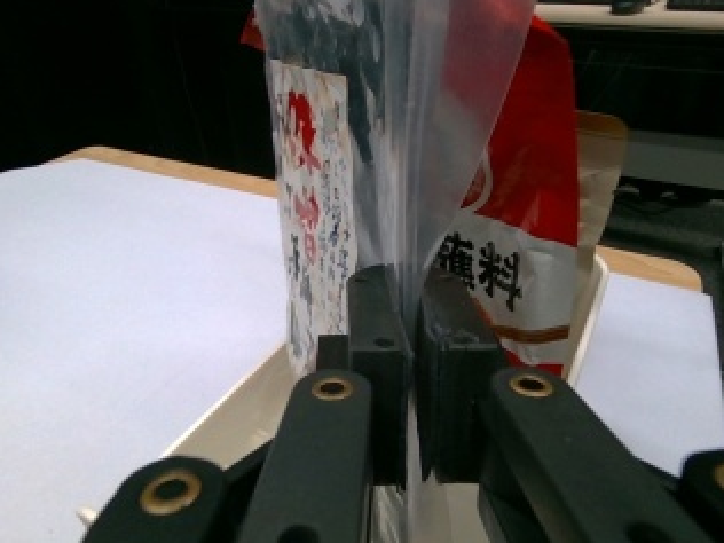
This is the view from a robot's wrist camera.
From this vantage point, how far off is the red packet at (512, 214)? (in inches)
7.6 in.
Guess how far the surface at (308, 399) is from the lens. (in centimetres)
6.9 cm.
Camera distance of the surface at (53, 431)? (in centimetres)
28.4 cm.
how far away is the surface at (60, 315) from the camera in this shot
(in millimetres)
373 mm.
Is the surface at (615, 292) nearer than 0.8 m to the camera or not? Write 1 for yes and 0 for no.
1
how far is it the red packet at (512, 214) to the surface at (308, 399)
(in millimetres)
146 mm.
